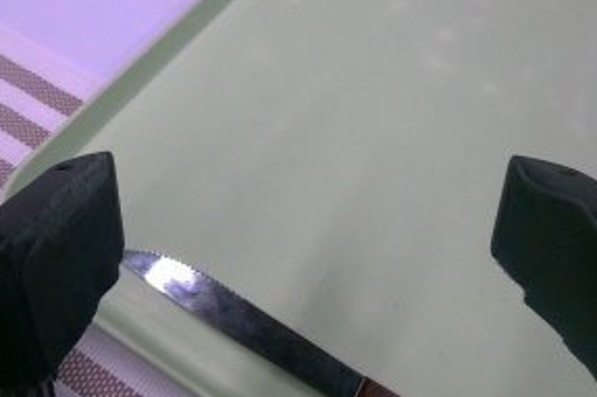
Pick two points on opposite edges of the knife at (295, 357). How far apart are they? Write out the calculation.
Real size ≈ 1.4 cm
Endpoints: (287, 371), (307, 339)
Size in pixels = √((307 − 287)² + (371 − 339)²) = 38 px
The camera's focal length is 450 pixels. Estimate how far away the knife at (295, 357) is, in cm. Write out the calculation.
Depth = focal length × real size / size in pixels = 450 × 1.4 / 38 = 16.6 cm
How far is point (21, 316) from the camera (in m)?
0.065
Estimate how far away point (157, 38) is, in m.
0.226
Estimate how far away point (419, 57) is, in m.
0.250
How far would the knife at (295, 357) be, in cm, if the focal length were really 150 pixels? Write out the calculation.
Depth = focal length × real size / size in pixels = 150 × 1.4 / 38 = 5.5 cm
